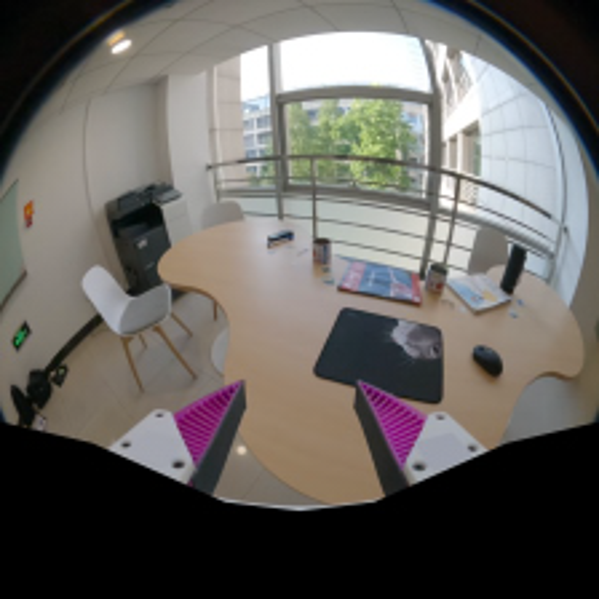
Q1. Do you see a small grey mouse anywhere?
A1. Yes.

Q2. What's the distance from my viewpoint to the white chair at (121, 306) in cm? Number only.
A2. 119

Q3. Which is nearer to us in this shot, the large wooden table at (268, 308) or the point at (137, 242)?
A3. large wooden table at (268, 308)

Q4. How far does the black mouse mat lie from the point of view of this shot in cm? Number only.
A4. 53

